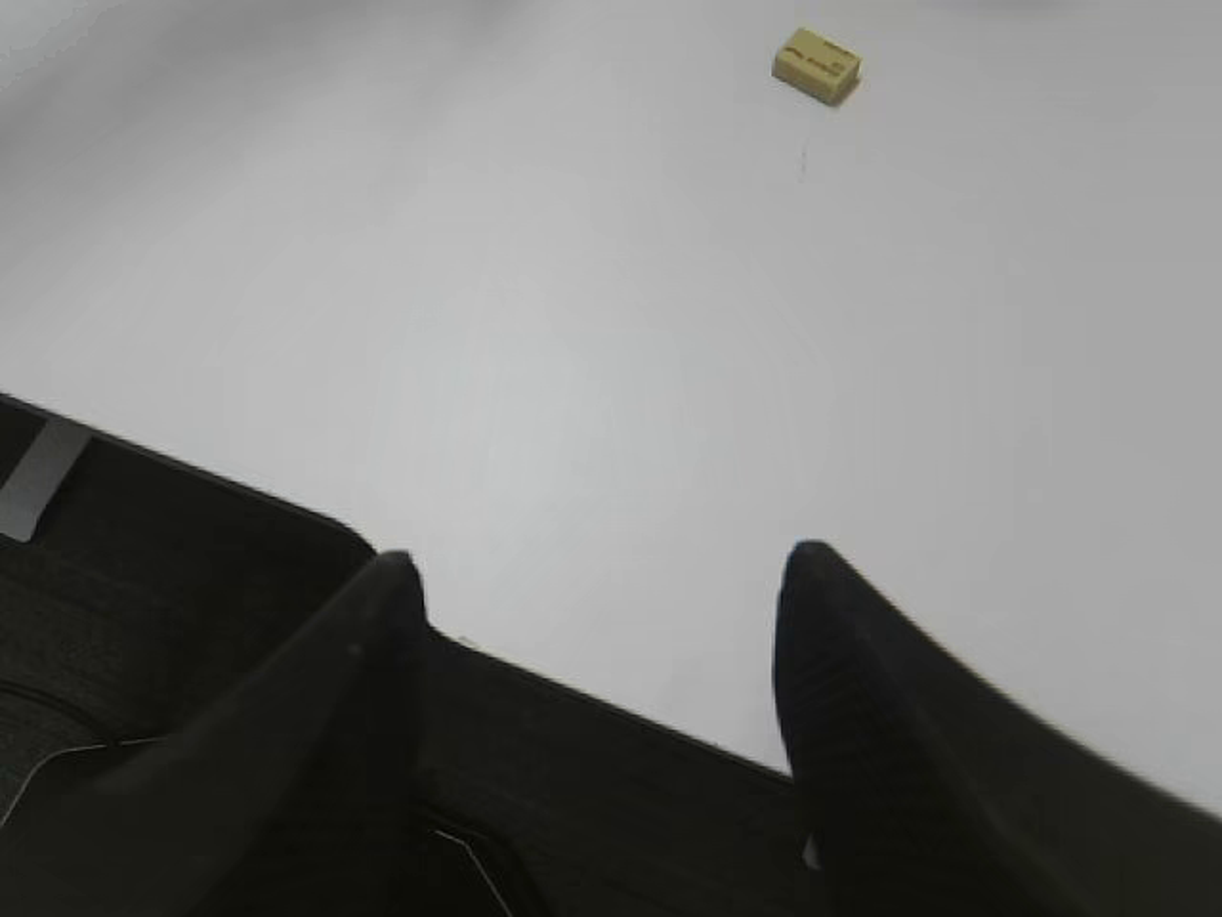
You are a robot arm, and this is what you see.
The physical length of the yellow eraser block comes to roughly 3 centimetres.
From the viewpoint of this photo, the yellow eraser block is 40 centimetres away.
